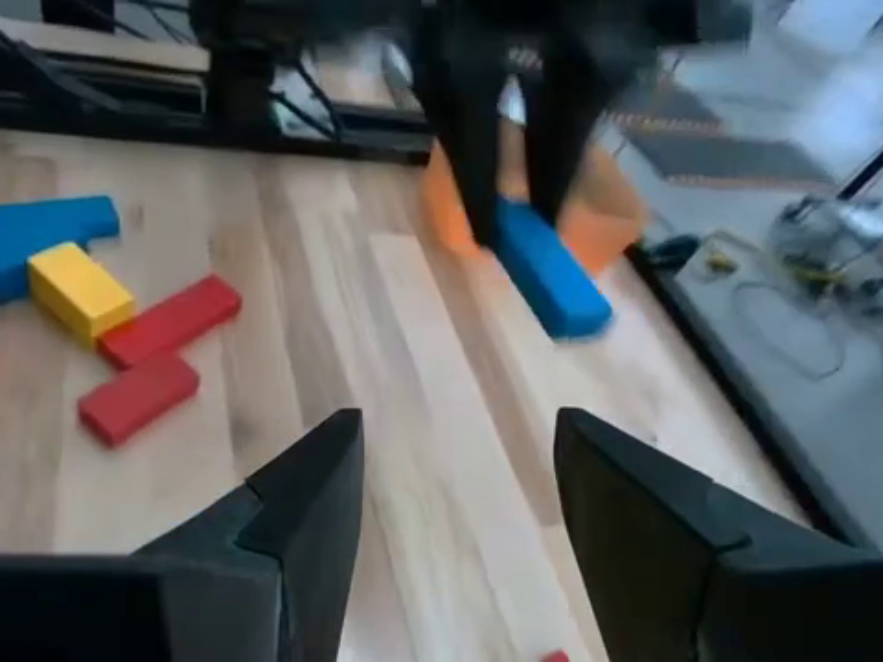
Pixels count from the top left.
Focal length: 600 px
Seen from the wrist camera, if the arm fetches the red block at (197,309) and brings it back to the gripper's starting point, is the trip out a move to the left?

Yes.

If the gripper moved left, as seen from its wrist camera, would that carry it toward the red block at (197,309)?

Yes.

